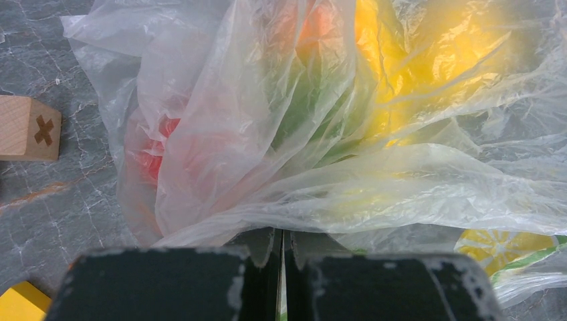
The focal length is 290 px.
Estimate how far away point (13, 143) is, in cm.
14.2
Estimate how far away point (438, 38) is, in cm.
19.7
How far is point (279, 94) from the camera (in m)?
0.170
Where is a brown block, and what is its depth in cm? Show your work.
Pixel: (30, 120)
Edge pixels: (30, 98), (30, 160)
Apparent size = 160 - 98 = 62 px
Actual size ≈ 3.1 cm
Depth = focal length · actual size / apparent size = 290 · 3.1 / 62 = 14.5 cm
